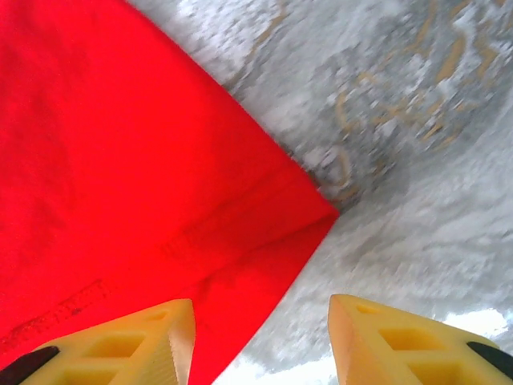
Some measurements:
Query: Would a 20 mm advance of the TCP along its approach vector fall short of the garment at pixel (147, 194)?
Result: yes
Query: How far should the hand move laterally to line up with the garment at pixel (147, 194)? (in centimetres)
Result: left by 4.6
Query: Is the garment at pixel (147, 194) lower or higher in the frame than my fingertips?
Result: higher
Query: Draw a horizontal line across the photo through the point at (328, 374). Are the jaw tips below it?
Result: no
